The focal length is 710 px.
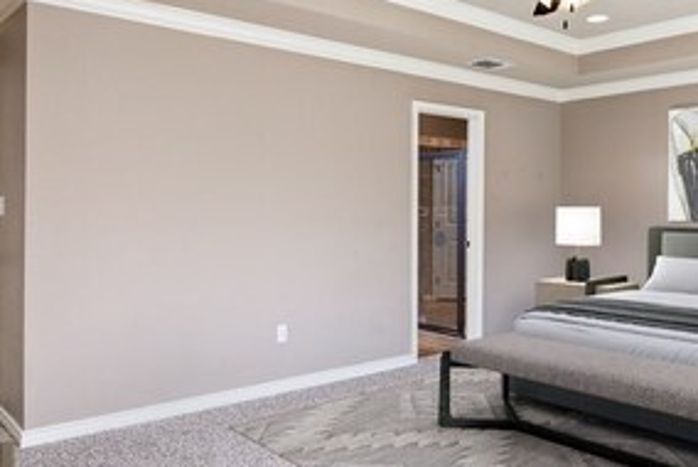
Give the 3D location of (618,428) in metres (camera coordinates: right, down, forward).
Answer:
(1.42, 1.02, 3.64)

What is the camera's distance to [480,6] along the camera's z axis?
4.73m

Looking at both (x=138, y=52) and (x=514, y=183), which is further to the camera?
(x=514, y=183)

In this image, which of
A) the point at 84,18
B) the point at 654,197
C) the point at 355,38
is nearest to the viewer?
the point at 84,18

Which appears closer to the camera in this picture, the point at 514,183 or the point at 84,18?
the point at 84,18

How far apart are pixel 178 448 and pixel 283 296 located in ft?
4.27

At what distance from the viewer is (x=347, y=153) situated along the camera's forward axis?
195 inches

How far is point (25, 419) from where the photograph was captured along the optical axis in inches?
150

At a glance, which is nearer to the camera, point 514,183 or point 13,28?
point 13,28

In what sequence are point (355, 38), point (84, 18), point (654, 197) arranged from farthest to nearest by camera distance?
point (654, 197) > point (355, 38) > point (84, 18)

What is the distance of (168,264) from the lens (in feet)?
13.9

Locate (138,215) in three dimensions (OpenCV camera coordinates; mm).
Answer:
(-1141, -113, 4128)

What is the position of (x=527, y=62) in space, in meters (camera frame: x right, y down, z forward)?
(1.38, -1.31, 5.28)

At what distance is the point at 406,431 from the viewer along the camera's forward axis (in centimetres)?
377

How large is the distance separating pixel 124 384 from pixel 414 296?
221 cm

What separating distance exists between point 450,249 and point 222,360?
335 centimetres

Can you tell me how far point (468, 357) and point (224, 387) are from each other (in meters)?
1.59

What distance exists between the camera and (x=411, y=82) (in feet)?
17.3

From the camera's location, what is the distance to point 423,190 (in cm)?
755

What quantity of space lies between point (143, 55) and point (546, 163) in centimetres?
369

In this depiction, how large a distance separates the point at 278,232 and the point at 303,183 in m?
0.37

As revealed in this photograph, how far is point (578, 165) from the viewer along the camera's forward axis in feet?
20.3

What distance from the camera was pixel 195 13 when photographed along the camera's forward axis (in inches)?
165
